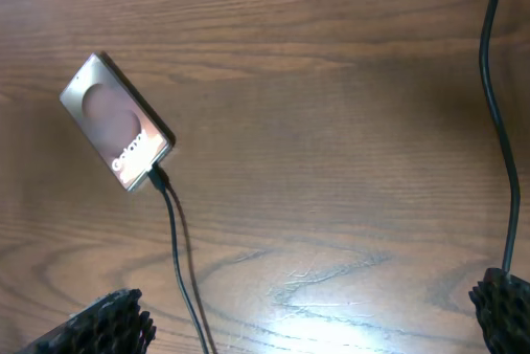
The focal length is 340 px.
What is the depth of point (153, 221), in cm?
36.5
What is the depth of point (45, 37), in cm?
43.8
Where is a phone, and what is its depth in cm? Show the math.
Pixel: (125, 131)
Opposite edges: (89, 141), (141, 98)
Apparent size = √((141 - 89)² + (141 - 98)²) = 67 px
Actual size ≈ 8.0 cm
Distance from the camera = focal length · actual size / apparent size = 340 · 8.0 / 67 = 40.6 cm
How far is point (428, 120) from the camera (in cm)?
30.2
